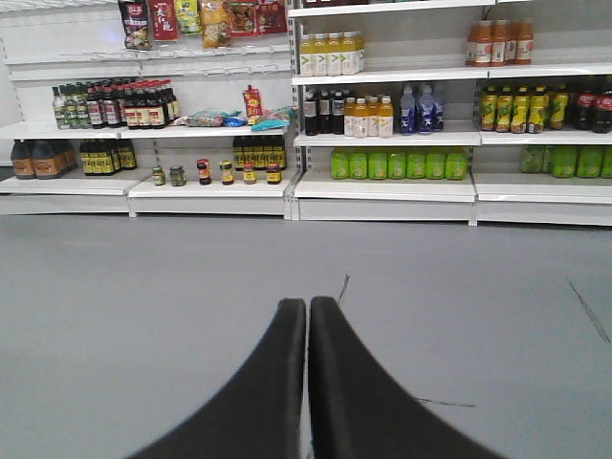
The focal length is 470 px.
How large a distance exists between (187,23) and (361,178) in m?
1.23

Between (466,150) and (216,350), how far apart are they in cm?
155.2

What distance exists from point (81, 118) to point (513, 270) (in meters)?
2.32

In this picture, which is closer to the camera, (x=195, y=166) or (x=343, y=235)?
(x=343, y=235)

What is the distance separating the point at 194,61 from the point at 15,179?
4.298ft

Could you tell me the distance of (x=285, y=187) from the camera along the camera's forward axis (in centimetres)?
245.2

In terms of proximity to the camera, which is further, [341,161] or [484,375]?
[341,161]

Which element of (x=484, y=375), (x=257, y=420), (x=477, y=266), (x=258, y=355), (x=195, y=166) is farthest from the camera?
(x=195, y=166)

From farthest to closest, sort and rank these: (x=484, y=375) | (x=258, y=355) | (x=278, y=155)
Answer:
1. (x=278, y=155)
2. (x=484, y=375)
3. (x=258, y=355)

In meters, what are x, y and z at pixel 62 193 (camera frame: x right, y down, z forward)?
(-1.347, -0.119, 2.663)

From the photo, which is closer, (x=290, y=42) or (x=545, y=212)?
(x=545, y=212)

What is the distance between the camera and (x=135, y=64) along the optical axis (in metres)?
2.70

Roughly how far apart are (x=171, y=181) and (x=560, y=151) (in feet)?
6.46

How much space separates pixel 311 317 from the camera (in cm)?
10.6

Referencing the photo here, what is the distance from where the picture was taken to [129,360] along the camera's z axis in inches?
59.73

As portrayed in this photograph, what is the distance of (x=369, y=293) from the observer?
5.856ft

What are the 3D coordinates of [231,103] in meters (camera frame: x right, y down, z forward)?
(-0.413, -0.635, 2.705)

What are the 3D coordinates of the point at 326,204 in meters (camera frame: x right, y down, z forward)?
(0.112, -0.054, 2.368)

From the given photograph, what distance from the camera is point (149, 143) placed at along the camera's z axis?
2847 mm

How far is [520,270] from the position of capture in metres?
1.87

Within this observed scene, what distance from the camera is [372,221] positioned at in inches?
92.99

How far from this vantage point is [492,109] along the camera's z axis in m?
2.19

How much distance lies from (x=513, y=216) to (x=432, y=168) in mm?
442
